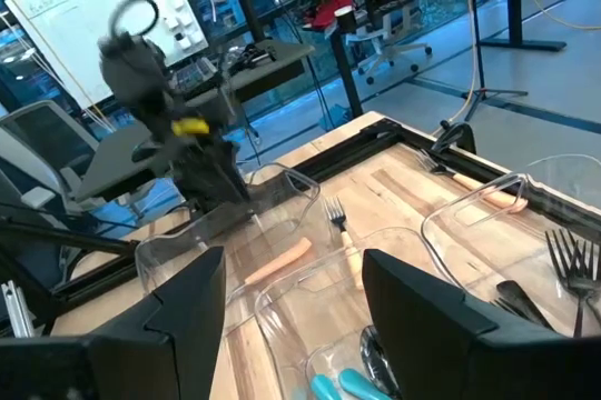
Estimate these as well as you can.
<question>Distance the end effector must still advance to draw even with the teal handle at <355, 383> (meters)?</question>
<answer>0.166m or so.</answer>
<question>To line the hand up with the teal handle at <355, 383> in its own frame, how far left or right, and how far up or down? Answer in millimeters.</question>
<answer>Go 72mm to the right and 232mm down.</answer>
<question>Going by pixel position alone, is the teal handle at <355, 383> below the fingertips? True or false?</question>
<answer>True.</answer>
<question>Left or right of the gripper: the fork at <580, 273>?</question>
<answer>That's right.</answer>
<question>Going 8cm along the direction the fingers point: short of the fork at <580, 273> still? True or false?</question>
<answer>True</answer>
